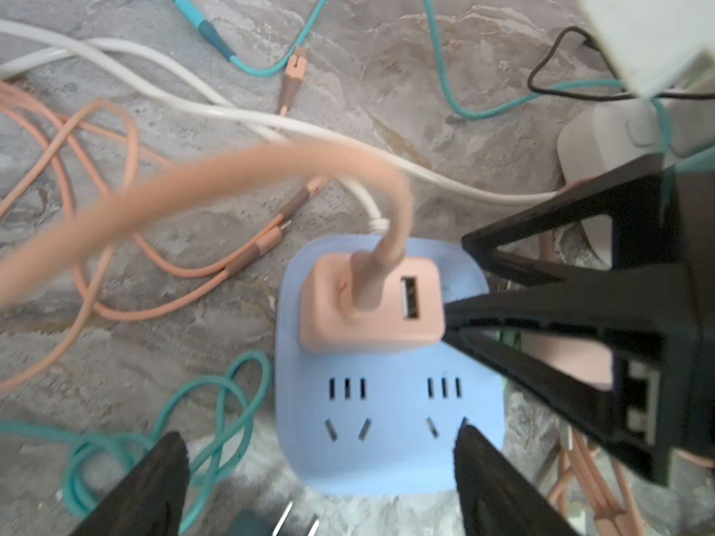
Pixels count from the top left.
The forward offset of the plug seen at column 342, row 299 from the gripper's fingertips along the tool axis is 2.2 cm.
To point straight at the plug seen at column 342, row 299, the robot's hand shifts in its camera picture up.
The side-to-side move that centers the gripper on the plug seen at column 342, row 299 is 0.7 cm right.
